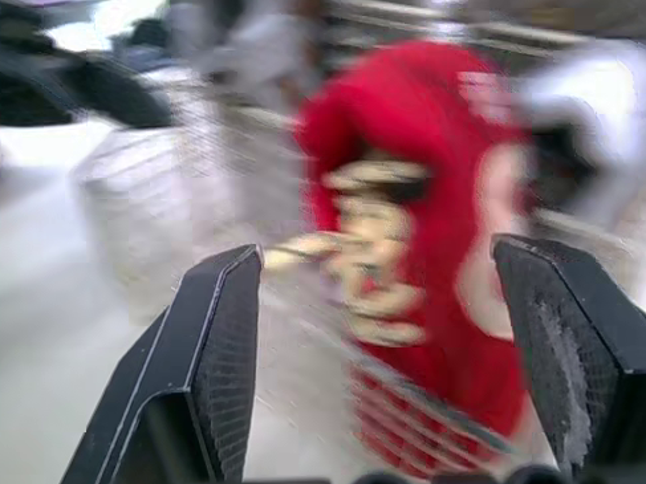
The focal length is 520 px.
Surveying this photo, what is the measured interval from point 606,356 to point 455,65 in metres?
0.101

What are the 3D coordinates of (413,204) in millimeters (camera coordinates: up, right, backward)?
(10, 25, -144)

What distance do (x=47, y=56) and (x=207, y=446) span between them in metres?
0.244

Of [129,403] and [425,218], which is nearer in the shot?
[129,403]

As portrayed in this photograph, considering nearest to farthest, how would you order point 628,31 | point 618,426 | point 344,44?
point 618,426 → point 628,31 → point 344,44

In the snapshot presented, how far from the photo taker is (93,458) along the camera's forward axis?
0.059m

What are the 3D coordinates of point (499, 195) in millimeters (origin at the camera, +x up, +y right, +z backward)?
(13, 48, -140)

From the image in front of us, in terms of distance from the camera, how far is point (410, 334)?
156mm

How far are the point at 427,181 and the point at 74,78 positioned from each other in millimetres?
194

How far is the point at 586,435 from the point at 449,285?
83 mm

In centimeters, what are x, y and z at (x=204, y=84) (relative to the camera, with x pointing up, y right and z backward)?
(8.2, -6.1, -27.2)

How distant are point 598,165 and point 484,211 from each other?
0.053 m

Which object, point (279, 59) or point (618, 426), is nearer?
point (618, 426)

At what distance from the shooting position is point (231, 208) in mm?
356

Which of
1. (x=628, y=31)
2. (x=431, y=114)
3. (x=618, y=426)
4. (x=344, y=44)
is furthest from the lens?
(x=344, y=44)

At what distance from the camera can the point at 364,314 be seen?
158 mm

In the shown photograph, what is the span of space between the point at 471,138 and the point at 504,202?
0.021 metres

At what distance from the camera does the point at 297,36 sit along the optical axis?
0.806 ft

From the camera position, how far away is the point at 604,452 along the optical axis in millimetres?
63

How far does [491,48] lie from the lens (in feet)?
0.735

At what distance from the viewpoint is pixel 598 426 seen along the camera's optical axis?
63mm

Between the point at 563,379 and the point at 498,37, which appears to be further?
the point at 498,37

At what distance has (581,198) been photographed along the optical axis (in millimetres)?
167
